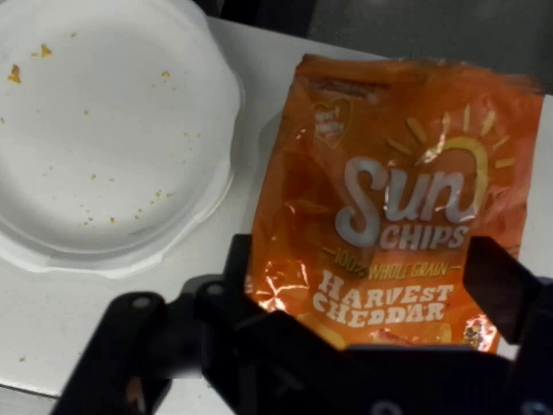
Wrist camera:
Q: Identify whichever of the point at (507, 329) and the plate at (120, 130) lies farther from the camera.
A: It's the plate at (120, 130).
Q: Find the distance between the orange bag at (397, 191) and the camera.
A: Estimated at 5.9 inches.
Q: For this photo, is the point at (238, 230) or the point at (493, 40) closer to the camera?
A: Closer: the point at (238, 230)
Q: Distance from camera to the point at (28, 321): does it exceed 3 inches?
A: Yes.
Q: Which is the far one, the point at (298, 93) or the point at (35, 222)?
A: That would be the point at (35, 222).
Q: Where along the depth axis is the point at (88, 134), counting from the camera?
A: Roughly 8.3 inches from the viewpoint.
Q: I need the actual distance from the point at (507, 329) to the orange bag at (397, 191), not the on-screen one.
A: roughly 2.2 inches
